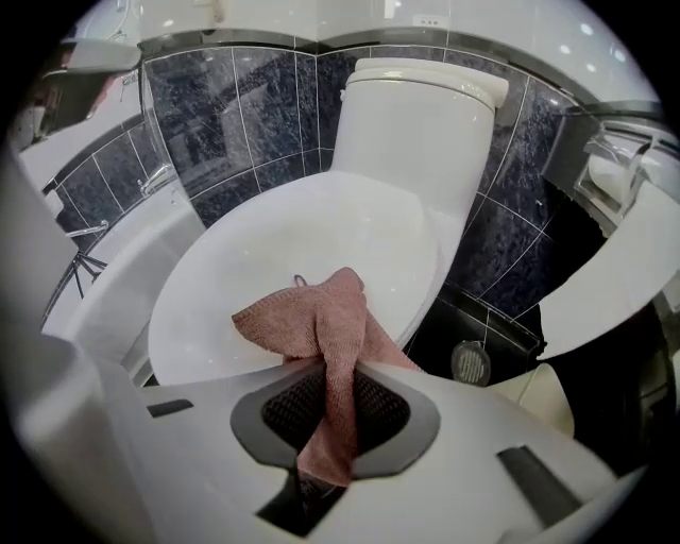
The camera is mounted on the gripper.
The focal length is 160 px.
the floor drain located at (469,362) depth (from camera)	46.6 cm
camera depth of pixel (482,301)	60.5 cm
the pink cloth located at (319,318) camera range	10.6 cm
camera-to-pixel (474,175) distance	26.3 cm
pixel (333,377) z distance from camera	9.1 cm
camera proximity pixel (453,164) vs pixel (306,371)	pixel (306,371)
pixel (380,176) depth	35.8 cm
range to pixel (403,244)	22.0 cm
